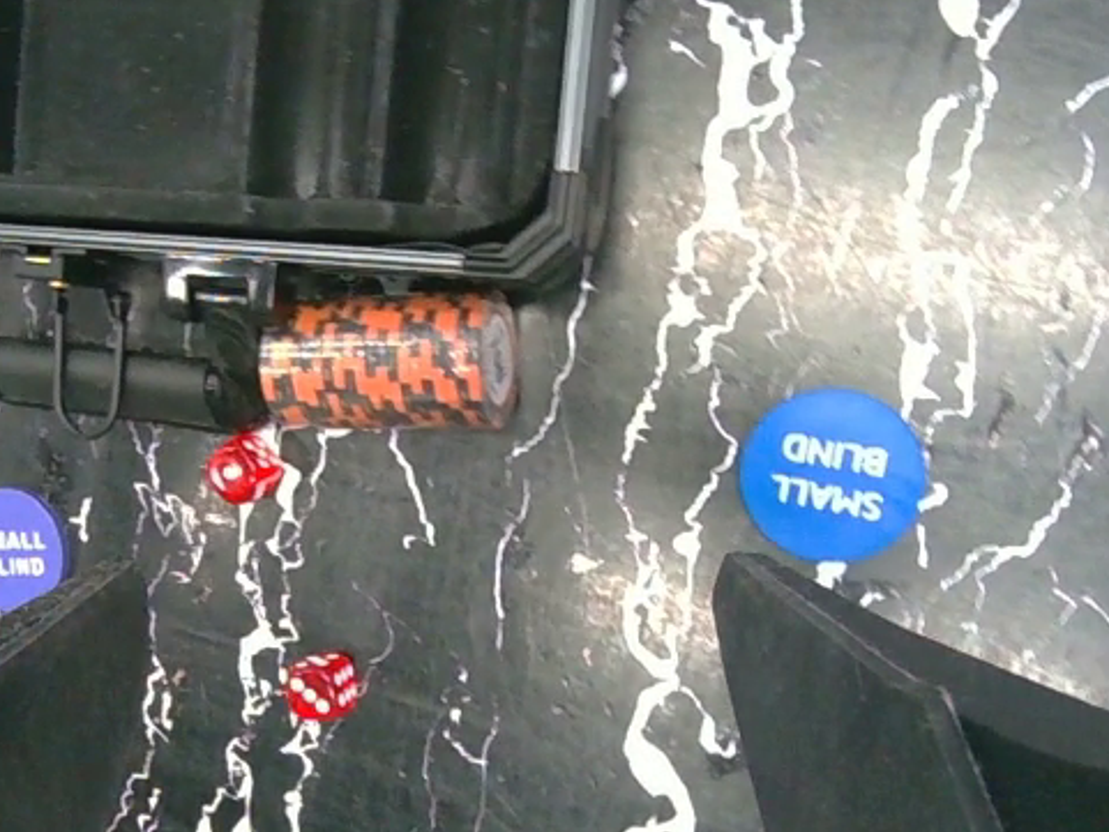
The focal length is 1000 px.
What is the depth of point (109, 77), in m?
0.334
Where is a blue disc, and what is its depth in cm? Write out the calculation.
Location: (835, 459)
Edge pixels: (741, 475), (925, 475)
Apparent size = 925 − 741 = 184 px
Actual size ≈ 4.8 cm
Distance = focal length × actual size ÷ apparent size = 1000 × 4.8 ÷ 184 = 26.1 cm
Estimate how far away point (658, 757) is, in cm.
30.3
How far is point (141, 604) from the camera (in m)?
0.144
